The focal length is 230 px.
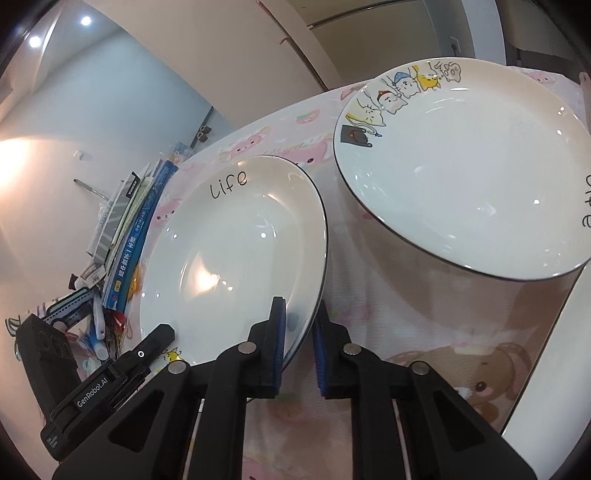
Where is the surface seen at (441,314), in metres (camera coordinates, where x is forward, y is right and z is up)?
(0.092, 0.073, -0.034)

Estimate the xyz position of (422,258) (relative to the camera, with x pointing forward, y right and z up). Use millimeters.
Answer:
(109, 69, -6)

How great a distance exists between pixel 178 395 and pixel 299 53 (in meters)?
1.325

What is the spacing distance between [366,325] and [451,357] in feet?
0.165

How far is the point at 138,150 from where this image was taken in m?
1.895

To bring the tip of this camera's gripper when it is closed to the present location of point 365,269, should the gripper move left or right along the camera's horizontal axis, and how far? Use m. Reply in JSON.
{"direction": "right", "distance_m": 0.040}

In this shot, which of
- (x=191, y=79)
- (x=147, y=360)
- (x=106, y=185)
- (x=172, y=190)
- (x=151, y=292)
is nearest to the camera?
(x=147, y=360)

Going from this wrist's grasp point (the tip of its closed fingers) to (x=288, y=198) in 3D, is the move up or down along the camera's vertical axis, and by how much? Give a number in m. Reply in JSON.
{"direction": "up", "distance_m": 0.071}

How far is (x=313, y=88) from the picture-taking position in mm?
1161

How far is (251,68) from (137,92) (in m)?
1.916

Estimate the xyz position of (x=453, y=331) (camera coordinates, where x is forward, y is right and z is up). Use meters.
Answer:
(0.085, 0.078, -0.042)

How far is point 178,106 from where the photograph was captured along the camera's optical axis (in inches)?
92.75

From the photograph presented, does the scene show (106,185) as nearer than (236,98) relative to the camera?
No

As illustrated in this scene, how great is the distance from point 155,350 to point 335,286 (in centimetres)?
15.2

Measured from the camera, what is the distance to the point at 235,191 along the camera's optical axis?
7.82 inches

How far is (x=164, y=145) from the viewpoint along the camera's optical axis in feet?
7.280

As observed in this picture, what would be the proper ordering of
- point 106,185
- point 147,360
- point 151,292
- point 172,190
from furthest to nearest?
point 106,185 > point 172,190 > point 151,292 > point 147,360

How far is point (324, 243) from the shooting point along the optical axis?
0.384ft

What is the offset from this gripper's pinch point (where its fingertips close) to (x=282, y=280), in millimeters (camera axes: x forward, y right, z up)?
(15, -9, 15)

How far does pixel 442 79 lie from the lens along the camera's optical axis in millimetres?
128

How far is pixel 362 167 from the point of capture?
0.427ft

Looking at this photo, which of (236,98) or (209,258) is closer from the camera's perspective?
(209,258)

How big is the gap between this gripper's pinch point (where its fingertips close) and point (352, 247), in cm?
5.0

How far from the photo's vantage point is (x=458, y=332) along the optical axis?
8.3 cm

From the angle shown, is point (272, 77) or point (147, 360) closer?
point (147, 360)

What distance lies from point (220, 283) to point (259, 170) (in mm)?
97

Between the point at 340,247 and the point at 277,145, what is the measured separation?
5.81 inches
